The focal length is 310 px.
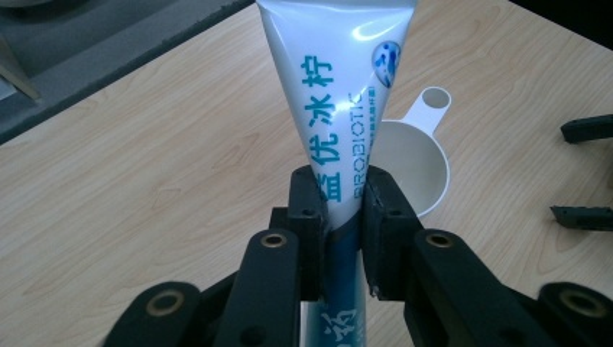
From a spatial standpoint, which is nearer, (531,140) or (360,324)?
(360,324)

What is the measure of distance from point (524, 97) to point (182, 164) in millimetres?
376

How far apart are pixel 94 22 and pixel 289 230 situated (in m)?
1.74

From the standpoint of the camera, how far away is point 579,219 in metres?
0.26

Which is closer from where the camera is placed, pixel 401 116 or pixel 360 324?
pixel 360 324

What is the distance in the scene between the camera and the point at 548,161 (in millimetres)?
306

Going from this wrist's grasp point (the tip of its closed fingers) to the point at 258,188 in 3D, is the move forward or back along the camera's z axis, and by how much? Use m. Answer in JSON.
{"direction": "forward", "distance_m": 0.197}

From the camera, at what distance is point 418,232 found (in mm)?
75

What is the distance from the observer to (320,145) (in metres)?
0.08

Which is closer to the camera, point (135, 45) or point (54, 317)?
point (54, 317)

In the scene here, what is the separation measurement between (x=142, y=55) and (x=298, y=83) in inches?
56.54

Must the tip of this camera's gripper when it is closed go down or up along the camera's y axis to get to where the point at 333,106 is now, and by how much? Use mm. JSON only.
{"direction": "up", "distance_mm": 24}

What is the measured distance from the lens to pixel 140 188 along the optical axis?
0.32 meters

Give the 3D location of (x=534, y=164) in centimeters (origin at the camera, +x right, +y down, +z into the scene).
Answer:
(22.3, -0.9, 30.5)

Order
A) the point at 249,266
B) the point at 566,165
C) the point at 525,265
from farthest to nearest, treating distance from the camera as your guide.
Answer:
the point at 566,165, the point at 525,265, the point at 249,266

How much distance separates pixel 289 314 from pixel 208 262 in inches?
9.90

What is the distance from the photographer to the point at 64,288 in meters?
0.28

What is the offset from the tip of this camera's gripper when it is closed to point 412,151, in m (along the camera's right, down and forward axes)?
(0.070, -0.024, 0.121)

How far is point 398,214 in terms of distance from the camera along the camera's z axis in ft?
0.26

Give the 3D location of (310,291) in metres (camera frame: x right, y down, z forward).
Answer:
(0.001, 0.031, 0.081)

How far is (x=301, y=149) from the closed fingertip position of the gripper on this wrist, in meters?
0.22

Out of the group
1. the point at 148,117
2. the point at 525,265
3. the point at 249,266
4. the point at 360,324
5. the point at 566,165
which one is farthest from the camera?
the point at 148,117

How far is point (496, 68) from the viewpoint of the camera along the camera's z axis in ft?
1.19

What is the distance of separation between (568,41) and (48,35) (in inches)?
70.61

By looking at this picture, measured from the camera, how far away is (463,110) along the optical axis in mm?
339

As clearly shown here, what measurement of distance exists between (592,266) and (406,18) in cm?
30.4

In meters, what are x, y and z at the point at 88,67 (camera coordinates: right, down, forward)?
(-0.876, -0.429, 1.252)
